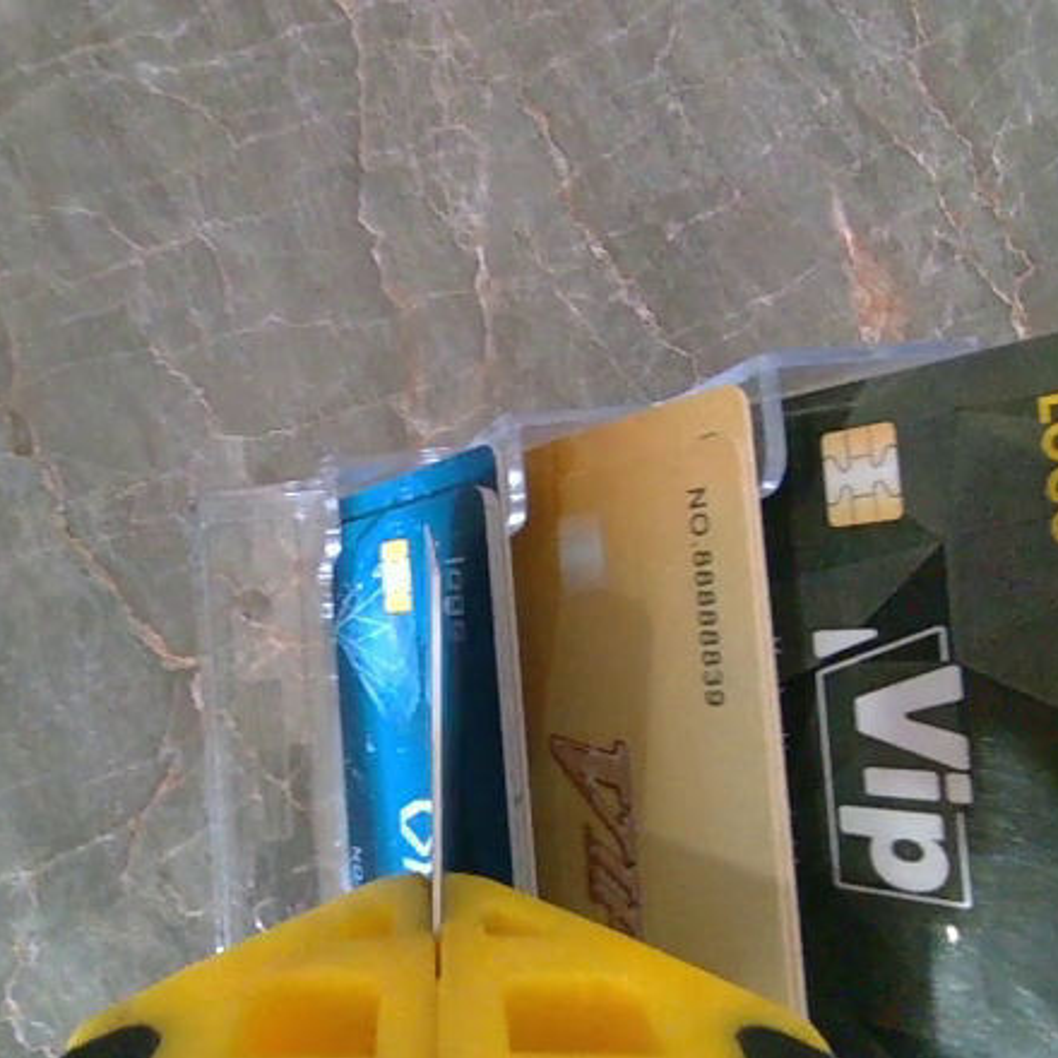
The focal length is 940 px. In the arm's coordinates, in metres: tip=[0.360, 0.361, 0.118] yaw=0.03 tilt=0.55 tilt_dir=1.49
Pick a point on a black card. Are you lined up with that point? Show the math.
Black card: at (989, 770)
Going straight down, the gripper lands at: (428, 838)
Error right in the picture: about 0.056 m
Error up in the picture: about 0.014 m
Picture right, in the arm's axes = (cos(yaw), sin(yaw)) = (cos(0.03), sin(0.03)) = (1.000, 0.030)
Picture up, in the arm's axes = (-sin(yaw), cos(yaw)) = (-0.030, 1.000)
Move = error right * picture right + error up * picture up = 0.056 * (1.000, 0.030) + 0.014 * (-0.030, 1.000) = (0.056, 0.016) m
Goal = tip + move = (0.360, 0.361) + (0.056, 0.016) = (0.416, 0.377) m
Distance to move = sqrt(0.056^2 + 0.016^2) = 0.058 m
Lined up (within 0.02 m)? 0.058 >= 0.02, so no
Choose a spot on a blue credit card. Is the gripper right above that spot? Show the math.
Blue credit card: at (438, 506)
Going straight down, the gripper lands at: (428, 838)
Error right in the picture: about 0.001 m
Error up in the picture: about 0.047 m
Picture right, in the arm's axes = (cos(yaw), sin(yaw)) = (cos(0.03), sin(0.03)) = (1.000, 0.030)
Picture up, in the arm's axes = (-sin(yaw), cos(yaw)) = (-0.030, 1.000)
Move = error right * picture right + error up * picture up = 0.001 * (1.000, 0.030) + 0.047 * (-0.030, 1.000) = (0.000, 0.047) m
Goal = tip + move = (0.360, 0.361) + (0.000, 0.047) = (0.360, 0.408) m
Distance to move = sqrt(0.000^2 + 0.047^2) = 0.047 m
Lined up (within 0.02 m)? 0.047 >= 0.02, so no
